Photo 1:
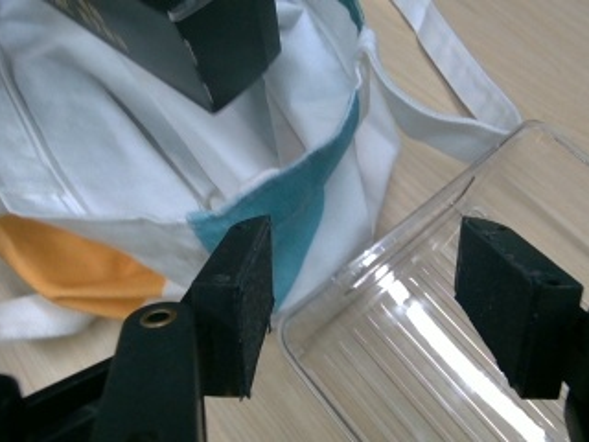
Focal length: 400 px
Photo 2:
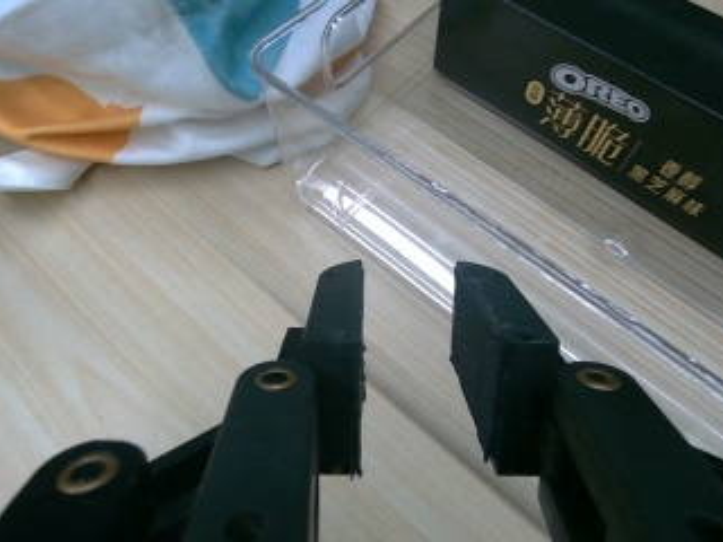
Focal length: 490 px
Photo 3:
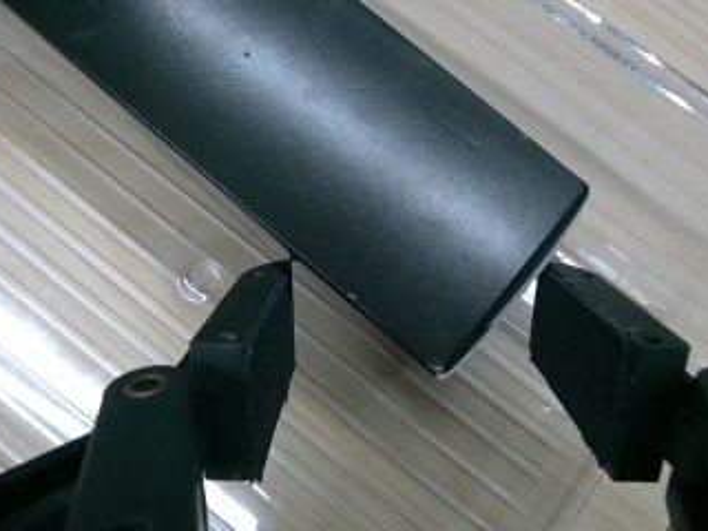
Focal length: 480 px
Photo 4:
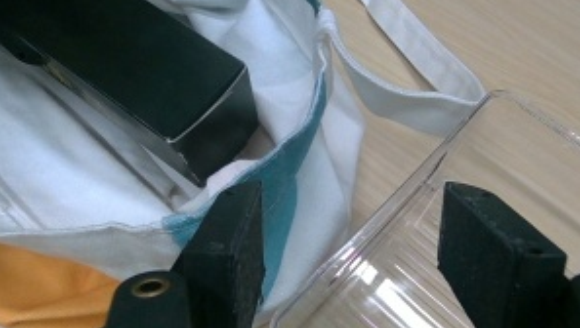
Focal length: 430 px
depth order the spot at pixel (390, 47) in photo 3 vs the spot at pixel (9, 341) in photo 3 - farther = the spot at pixel (9, 341) in photo 3
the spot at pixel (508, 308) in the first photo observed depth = 2.9 inches
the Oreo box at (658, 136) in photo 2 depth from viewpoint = 7.2 inches
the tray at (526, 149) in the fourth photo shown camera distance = 10.9 inches
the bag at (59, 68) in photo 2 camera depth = 7.9 inches
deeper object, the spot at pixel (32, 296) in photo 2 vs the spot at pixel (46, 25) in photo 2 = the spot at pixel (32, 296) in photo 2
